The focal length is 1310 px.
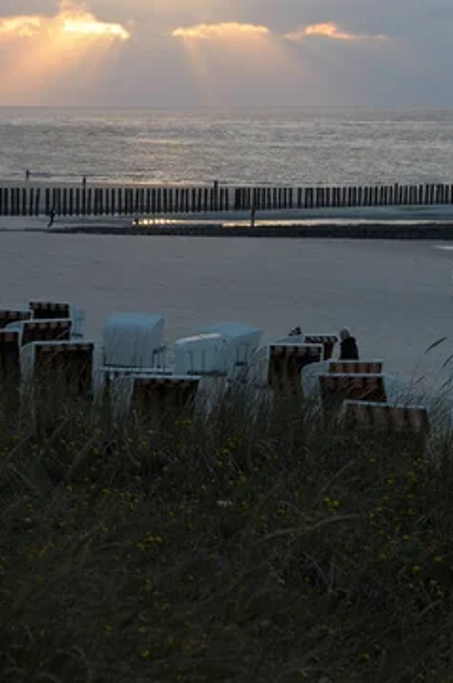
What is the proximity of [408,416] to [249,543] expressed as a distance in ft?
11.3

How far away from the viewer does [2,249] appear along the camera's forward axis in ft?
118

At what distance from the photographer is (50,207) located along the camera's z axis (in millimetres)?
62820

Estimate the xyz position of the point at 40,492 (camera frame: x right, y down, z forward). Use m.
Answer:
(-0.97, 0.79, 6.77)

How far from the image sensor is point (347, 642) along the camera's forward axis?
5742 millimetres

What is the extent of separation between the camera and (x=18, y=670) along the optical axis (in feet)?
13.5

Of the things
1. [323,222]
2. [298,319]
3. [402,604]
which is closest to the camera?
[402,604]

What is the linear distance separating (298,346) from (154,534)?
28.5 feet

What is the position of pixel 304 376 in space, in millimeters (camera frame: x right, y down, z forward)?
(771, 349, 12998)

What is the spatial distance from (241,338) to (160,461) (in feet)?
27.5

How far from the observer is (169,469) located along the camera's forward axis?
7.86 m

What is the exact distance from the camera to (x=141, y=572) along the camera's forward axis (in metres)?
5.73

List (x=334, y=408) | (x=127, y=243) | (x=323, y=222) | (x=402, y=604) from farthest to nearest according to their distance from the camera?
(x=323, y=222), (x=127, y=243), (x=334, y=408), (x=402, y=604)

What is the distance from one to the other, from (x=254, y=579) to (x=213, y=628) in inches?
43.6

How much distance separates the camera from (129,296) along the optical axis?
26976 mm

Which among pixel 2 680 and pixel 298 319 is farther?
pixel 298 319

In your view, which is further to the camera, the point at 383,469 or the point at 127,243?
the point at 127,243

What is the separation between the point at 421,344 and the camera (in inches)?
856

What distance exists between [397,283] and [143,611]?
26.6 m

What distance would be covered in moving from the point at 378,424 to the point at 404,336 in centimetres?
1372

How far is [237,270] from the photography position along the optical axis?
108 ft

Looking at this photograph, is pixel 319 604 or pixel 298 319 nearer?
pixel 319 604

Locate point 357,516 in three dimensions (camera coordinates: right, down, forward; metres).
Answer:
(0.65, 0.88, 6.53)
